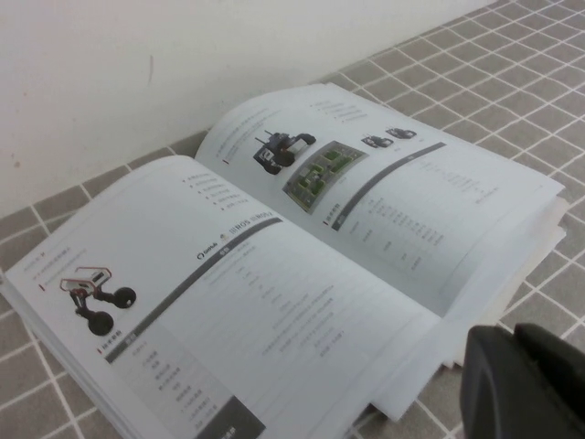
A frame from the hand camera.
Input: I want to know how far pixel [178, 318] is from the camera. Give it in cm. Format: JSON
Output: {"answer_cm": 41.0}
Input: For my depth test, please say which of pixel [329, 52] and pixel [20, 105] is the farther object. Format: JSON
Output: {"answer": "pixel [329, 52]"}
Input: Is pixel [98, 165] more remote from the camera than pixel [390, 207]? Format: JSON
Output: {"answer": true}
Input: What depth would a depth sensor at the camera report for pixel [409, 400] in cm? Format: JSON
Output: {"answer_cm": 36.8}
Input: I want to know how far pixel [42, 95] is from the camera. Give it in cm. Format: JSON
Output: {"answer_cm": 48.3}
